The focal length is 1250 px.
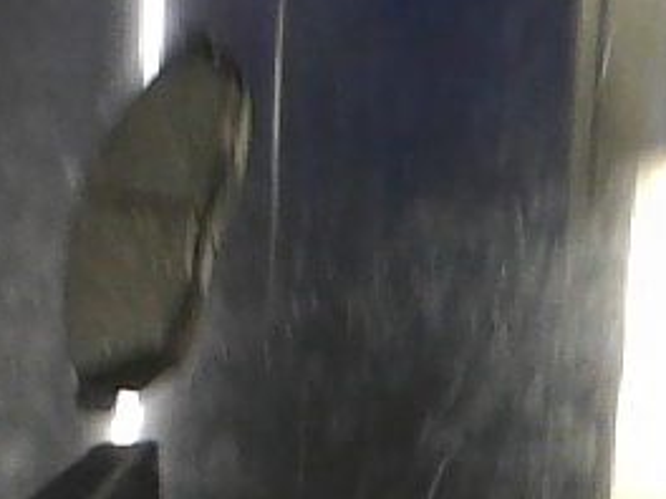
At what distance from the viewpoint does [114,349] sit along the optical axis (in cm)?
33.9

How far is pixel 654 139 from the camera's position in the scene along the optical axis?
35.5 cm

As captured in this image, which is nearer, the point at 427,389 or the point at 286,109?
the point at 427,389

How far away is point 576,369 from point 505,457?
1.20 inches

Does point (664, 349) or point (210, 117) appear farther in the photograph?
point (210, 117)

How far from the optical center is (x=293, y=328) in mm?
348

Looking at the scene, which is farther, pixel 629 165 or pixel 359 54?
pixel 359 54

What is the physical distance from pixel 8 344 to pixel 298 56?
117 millimetres

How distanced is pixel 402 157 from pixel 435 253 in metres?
0.032

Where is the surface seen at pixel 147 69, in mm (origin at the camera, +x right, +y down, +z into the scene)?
(-55, -55, 388)

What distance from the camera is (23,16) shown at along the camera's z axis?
0.401 metres

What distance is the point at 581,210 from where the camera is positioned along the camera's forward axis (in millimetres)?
350

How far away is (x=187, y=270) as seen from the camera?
0.344m

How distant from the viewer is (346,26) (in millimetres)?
386

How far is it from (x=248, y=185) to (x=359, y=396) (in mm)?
71

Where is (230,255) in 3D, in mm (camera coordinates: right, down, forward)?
(-28, 2, 358)

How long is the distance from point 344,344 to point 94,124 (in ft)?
0.340

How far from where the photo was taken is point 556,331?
1.105 feet

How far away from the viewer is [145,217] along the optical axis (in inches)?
13.89

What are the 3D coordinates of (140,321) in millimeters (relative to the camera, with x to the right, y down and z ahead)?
(-50, 19, 340)

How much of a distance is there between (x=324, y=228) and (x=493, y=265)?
0.163 feet
